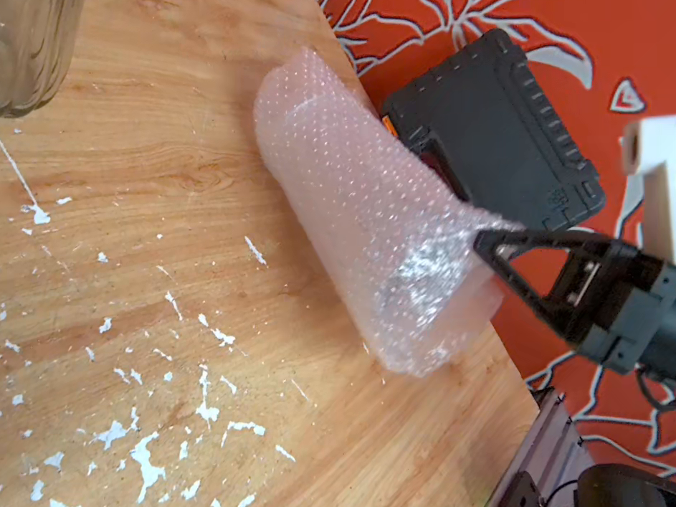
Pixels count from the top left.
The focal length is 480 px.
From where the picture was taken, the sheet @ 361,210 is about 0.37 meters away.
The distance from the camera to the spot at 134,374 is 0.28 meters.
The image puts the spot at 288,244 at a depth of 0.44 meters.
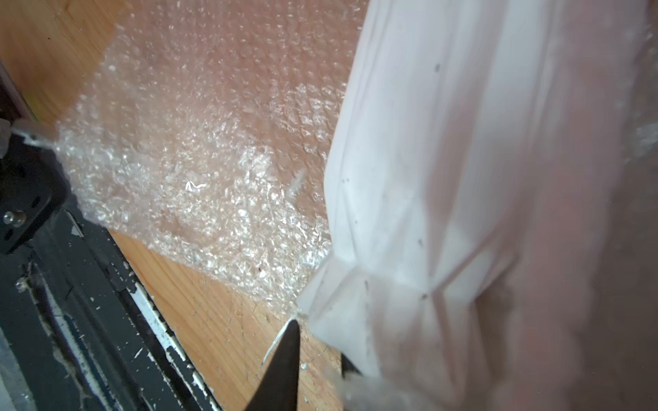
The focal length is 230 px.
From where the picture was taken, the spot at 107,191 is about 0.18 meters away.
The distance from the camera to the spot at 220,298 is 0.15 meters.
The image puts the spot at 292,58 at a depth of 0.16 meters.
